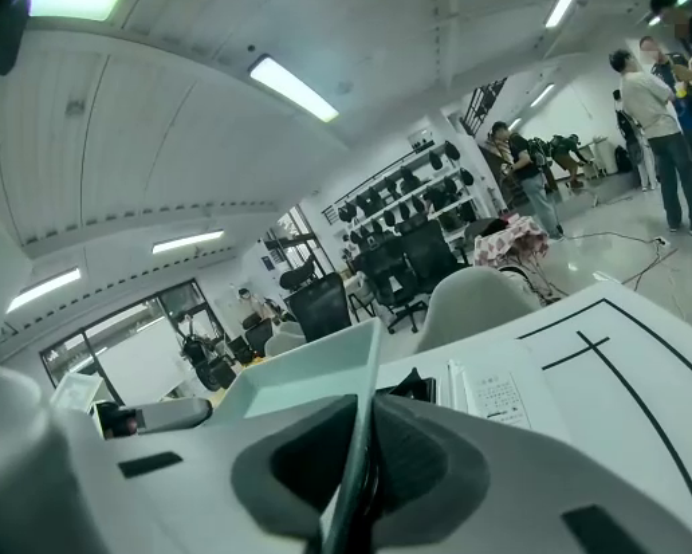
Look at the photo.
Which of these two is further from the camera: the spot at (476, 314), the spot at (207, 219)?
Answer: spot at (207, 219)
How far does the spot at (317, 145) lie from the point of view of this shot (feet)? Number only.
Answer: 9
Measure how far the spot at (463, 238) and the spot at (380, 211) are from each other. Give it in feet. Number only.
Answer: 4
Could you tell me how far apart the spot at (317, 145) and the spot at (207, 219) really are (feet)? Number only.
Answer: 6
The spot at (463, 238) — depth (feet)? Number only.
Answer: 7
